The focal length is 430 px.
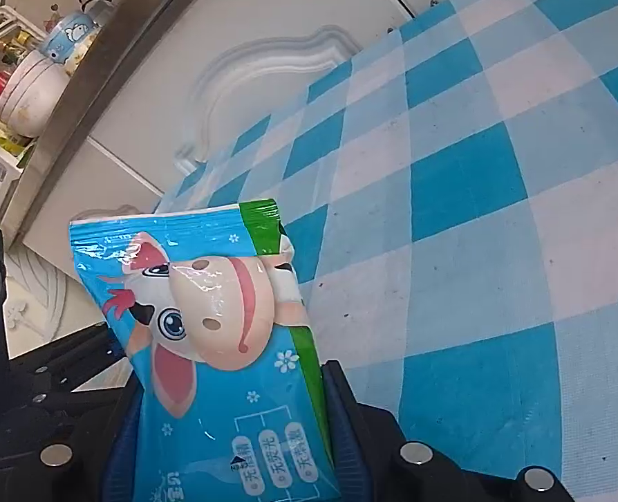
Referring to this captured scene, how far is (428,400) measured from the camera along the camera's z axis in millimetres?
135

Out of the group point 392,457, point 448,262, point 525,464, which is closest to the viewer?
point 392,457

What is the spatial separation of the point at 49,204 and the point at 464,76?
2.238 feet

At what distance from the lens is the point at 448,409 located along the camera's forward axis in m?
0.127

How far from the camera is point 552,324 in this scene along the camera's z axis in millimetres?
119

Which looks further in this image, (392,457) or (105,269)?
(105,269)

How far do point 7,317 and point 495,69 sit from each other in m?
0.963

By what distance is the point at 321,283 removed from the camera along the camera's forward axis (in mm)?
214

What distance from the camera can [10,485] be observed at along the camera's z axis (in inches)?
2.13

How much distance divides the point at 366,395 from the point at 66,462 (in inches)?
4.43

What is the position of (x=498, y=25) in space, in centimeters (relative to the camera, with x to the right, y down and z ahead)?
(13.5, -15.2, 24.2)

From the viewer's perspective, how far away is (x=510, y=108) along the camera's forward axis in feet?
0.627

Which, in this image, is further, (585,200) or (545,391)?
(585,200)

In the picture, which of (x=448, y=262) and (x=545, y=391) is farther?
(x=448, y=262)

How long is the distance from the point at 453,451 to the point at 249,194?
0.915ft

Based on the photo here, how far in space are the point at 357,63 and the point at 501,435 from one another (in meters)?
0.346

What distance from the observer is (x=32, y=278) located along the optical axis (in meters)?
0.815

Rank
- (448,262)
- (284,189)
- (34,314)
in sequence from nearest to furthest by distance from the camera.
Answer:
(448,262), (284,189), (34,314)

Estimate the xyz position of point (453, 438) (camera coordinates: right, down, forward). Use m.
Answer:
(0.047, 0.057, 0.119)

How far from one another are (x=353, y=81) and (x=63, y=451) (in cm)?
35.1

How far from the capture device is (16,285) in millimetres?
784

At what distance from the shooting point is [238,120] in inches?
18.66

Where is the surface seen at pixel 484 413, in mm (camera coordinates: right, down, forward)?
(56, 49, 118)
